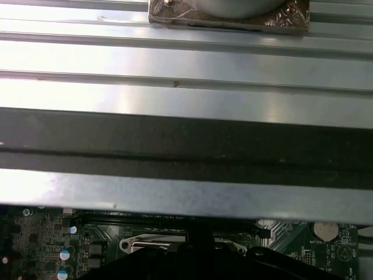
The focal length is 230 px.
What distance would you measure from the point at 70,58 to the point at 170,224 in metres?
0.188

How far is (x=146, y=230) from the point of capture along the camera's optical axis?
7.33 inches

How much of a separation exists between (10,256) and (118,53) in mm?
200

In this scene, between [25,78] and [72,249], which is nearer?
[72,249]

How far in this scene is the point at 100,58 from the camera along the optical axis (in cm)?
23.0

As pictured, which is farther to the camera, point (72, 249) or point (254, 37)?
point (254, 37)

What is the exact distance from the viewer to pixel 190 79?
0.231m

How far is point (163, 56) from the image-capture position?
0.758 ft

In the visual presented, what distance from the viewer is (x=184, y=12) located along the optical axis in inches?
8.86

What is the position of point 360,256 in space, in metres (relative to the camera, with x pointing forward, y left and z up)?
(0.195, -0.150, -0.097)

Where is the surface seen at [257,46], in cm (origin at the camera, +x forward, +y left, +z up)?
(23.1, -7.3, 9.7)

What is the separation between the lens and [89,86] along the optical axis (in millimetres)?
229

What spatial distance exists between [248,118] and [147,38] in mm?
129

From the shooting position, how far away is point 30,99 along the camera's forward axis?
22.5 centimetres

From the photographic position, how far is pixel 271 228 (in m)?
0.188

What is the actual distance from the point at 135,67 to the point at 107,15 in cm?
6.2

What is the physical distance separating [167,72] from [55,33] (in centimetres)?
12.1

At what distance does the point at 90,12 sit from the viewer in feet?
0.770

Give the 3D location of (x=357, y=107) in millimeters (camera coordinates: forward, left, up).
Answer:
(227, -171, 35)

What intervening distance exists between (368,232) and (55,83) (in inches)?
12.69
